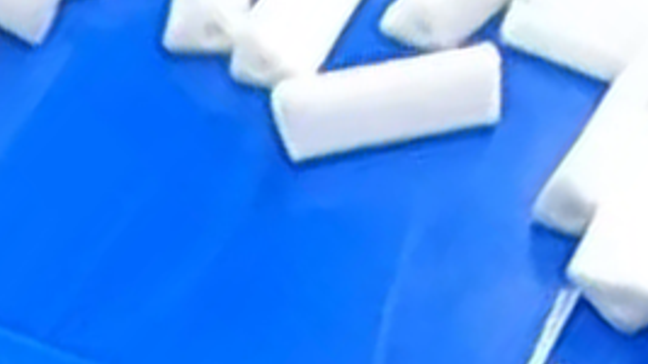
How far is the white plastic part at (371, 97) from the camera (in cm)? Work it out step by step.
Opposite edges: (273, 125), (502, 81)
Actual size ≈ 4.8 cm
Size in the image = √((502 − 273)² + (125 − 81)²) = 233 px
Focal length ≈ 1930 px
Depth = focal length × actual size / size in the image = 1930 × 4.8 / 233 = 39.8 cm
